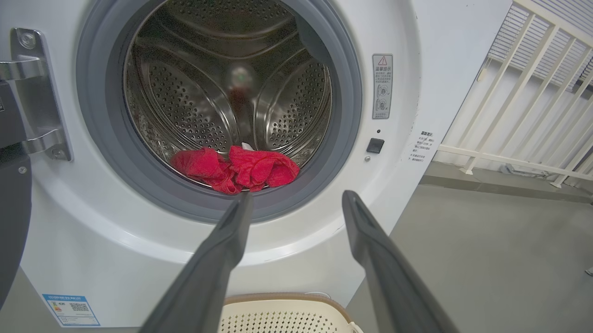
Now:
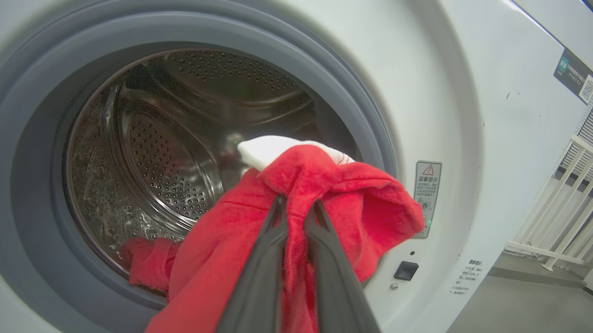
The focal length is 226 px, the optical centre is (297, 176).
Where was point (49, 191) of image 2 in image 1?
[119, 107]
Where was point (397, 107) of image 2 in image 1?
[352, 12]
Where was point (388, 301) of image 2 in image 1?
[364, 171]
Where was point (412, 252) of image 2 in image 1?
[378, 130]
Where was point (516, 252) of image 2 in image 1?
[522, 170]
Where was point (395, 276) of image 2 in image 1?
[367, 150]
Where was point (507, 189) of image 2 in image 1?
[444, 69]
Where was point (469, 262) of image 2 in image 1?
[421, 133]
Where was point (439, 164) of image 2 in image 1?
[390, 56]
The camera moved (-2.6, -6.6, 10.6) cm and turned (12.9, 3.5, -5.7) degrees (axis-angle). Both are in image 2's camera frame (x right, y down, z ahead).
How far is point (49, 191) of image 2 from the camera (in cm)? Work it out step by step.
Same point in image 1: (119, 107)
Lens distortion: too large to triangulate
Depth ≈ 19.7 cm
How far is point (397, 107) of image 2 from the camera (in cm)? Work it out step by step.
Same point in image 1: (352, 12)
Lens distortion: small
With the camera's turn undone = (352, 12) rotated by (-12.9, -3.5, 5.7) degrees = (344, 86)
Parallax in x = 344 − 397 = -53 px
Pixels from centre = 344 − 297 = 47 px
Depth = (focal length × move right − pixels from centre × move ahead) ÷ parallax = (226 × (-2.6) − 47 × 10.6) ÷ (-53) = (-587.6 − 498.2) ÷ (-53) = -1085.8 ÷ (-53) = 20.5 cm
